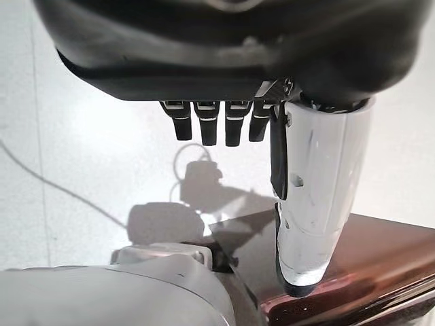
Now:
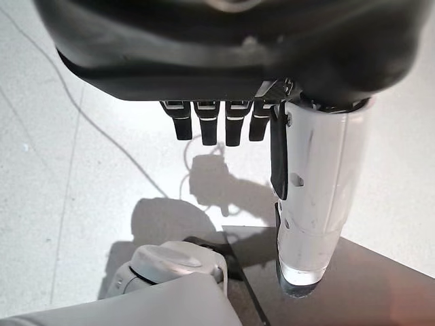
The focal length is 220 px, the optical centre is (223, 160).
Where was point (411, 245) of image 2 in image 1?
[380, 197]
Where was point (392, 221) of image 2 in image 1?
[359, 180]
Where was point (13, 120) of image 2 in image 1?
out of view
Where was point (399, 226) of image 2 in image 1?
[365, 183]
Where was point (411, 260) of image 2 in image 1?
[383, 210]
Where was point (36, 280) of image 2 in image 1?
out of view
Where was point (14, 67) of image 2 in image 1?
out of view
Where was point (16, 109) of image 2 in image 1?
out of view
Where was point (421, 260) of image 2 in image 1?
[391, 208]
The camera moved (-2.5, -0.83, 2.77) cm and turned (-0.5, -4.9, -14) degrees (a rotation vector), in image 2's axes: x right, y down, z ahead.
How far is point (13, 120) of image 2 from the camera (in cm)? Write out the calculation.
Match in image 1: out of view, so can't triangulate
Depth ≈ 52.2 cm
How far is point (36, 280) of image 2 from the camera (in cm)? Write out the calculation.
Match in image 1: out of view, so can't triangulate
Depth ≈ 46.7 cm
